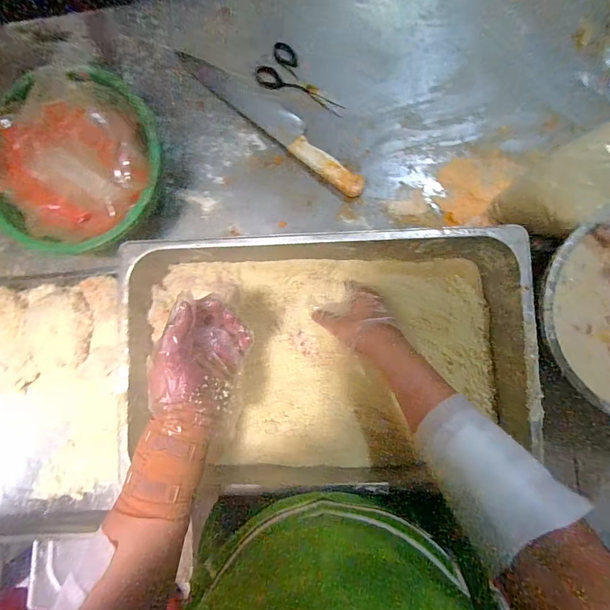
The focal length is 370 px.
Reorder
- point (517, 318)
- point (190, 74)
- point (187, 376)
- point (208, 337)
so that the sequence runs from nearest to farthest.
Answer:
point (187, 376), point (208, 337), point (517, 318), point (190, 74)

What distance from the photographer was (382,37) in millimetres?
621

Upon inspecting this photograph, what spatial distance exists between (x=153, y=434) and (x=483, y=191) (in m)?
0.576

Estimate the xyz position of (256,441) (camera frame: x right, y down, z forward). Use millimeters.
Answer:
(-68, 190, 518)

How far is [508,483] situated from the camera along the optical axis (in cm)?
32.3

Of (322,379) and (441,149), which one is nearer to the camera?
(322,379)

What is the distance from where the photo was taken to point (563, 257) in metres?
0.473

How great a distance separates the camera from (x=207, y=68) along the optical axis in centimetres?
63.1

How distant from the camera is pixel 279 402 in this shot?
20.99 inches

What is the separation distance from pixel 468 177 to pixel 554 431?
390 millimetres

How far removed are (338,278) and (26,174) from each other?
1.557 ft

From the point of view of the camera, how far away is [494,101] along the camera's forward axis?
0.608 meters

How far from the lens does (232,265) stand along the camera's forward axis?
562 millimetres

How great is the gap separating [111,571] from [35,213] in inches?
19.31

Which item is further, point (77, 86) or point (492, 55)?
point (492, 55)

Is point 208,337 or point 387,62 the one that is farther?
point 387,62

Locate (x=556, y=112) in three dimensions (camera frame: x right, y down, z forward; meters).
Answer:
(0.412, -0.315, 0.606)

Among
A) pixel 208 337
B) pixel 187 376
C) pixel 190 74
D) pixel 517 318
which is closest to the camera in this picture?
pixel 187 376

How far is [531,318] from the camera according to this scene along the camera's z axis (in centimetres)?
47.0

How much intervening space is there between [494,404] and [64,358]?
25.59 inches

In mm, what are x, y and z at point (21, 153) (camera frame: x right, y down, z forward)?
(-400, -214, 521)

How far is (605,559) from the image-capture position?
0.276 metres

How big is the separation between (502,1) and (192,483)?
861mm
